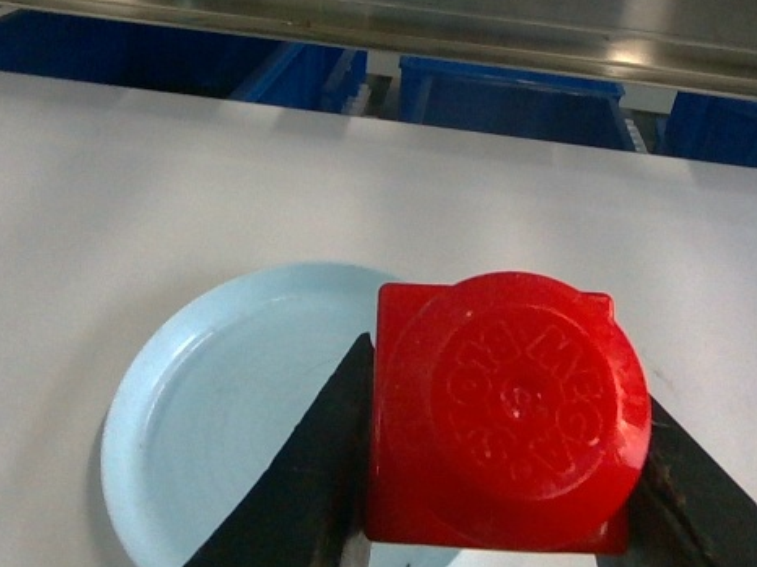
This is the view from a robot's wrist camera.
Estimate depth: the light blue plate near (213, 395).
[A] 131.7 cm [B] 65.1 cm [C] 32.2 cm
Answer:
[C] 32.2 cm
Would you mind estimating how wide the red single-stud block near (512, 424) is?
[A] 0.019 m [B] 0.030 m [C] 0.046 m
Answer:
[B] 0.030 m
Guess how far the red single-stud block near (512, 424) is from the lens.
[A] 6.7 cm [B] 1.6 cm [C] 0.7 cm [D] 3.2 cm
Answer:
[A] 6.7 cm
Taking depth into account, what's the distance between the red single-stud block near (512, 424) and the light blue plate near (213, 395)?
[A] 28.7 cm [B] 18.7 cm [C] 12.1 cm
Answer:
[A] 28.7 cm
